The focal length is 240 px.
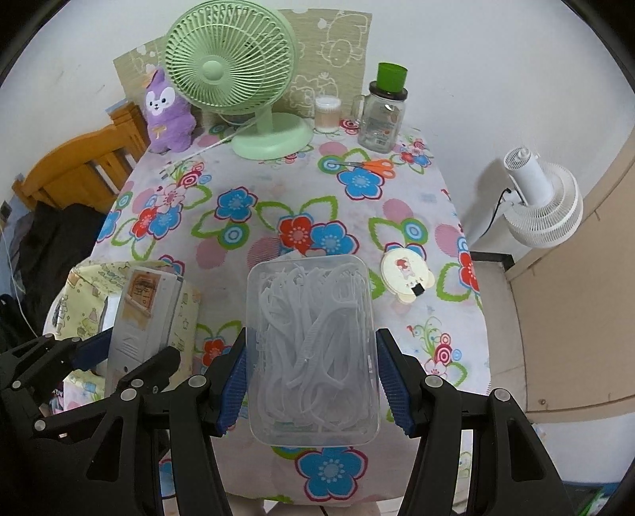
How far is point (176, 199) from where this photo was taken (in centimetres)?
39.2

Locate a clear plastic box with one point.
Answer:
(314,349)

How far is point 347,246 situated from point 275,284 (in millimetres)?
246

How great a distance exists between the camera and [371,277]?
33.0 cm

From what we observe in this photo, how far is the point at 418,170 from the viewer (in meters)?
0.433

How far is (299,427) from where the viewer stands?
9.1cm

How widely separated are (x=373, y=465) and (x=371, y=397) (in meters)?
0.221

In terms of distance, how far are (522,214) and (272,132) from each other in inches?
26.91

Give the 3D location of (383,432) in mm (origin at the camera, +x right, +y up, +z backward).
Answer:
(81, -193, -241)

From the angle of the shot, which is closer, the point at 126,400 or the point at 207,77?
the point at 126,400

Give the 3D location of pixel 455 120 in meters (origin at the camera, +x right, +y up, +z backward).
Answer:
(0.369, 0.400, -0.476)

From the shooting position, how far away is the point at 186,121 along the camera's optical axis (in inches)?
16.30

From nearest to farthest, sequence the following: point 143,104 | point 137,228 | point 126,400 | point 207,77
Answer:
point 126,400, point 207,77, point 137,228, point 143,104

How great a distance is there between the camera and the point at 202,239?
0.354m

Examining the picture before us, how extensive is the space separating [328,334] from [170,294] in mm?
101

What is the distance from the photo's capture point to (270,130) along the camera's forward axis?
1.445 ft

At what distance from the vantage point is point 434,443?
0.152ft

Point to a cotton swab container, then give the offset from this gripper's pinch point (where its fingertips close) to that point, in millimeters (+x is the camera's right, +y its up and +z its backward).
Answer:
(328, 115), offset (25, 364, -309)

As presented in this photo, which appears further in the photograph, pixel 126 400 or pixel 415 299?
pixel 415 299

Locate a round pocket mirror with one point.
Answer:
(407, 276)
